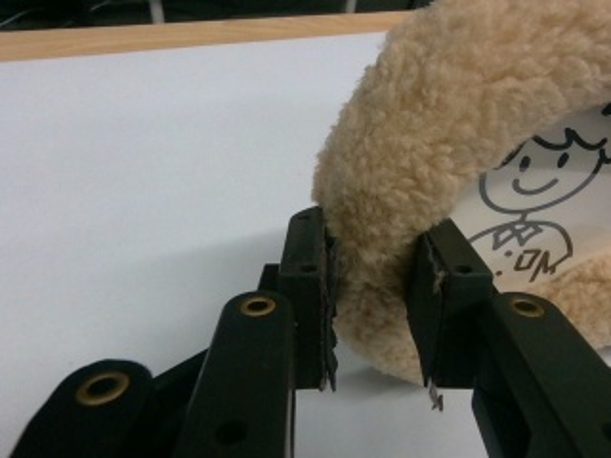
Distance of point (6, 247) from the lens? Answer: 18.5cm
Hey, which is nearer the camera, point (56, 428) or point (176, 325)? Answer: Point (56, 428)
Which has the lower depth value, point (264, 130) or point (415, 424)? Answer: Point (415, 424)
Is point (367, 388) in excess of 25cm from the lens? Reply YES or NO. Answer: NO
I want to know how far point (35, 144) is from the camera. Answer: 23.2cm
Point (415, 424) is how far from point (35, 144)? Answer: 23.5cm
